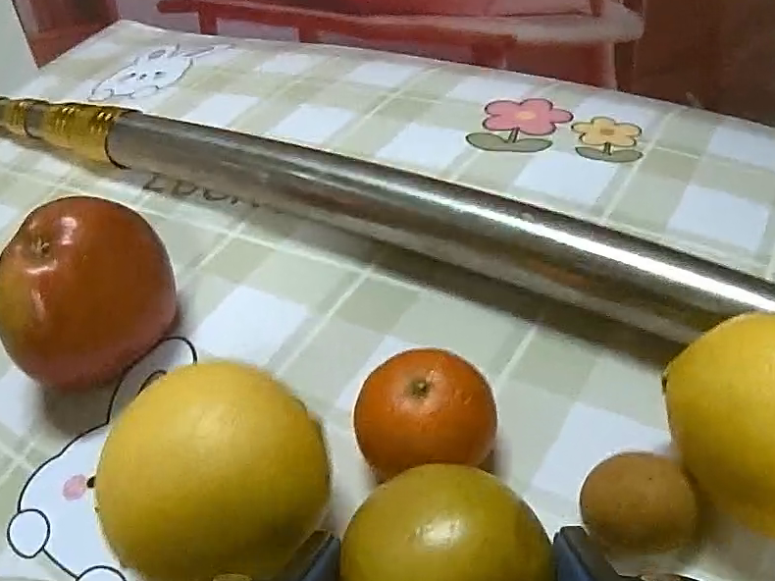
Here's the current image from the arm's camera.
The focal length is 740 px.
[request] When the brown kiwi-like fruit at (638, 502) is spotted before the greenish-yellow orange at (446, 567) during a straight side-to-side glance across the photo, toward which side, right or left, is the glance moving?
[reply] left
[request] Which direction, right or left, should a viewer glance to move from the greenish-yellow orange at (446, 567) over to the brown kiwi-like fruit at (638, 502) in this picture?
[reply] right
